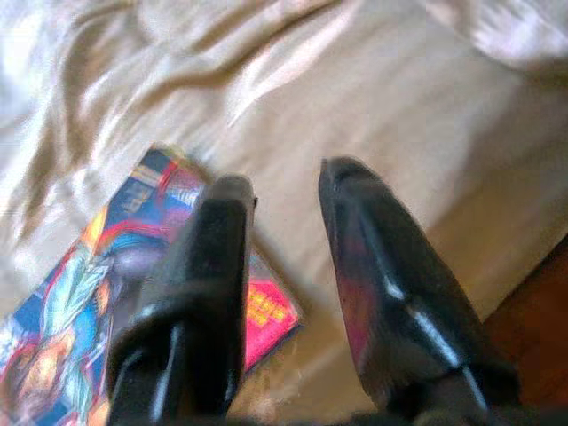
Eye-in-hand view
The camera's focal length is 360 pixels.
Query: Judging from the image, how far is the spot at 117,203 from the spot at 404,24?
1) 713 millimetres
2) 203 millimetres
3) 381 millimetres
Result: 2) 203 millimetres
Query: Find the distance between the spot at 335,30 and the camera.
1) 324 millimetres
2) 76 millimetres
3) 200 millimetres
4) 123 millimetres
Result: 3) 200 millimetres
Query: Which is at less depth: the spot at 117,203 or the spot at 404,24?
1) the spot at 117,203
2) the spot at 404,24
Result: 2) the spot at 404,24
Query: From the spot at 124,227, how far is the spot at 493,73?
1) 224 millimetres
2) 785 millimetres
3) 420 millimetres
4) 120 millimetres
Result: 1) 224 millimetres
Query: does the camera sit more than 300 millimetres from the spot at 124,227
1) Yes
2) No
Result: 2) No
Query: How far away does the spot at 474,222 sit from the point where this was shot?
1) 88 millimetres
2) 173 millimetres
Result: 2) 173 millimetres
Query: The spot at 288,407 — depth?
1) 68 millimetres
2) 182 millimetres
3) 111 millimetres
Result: 2) 182 millimetres
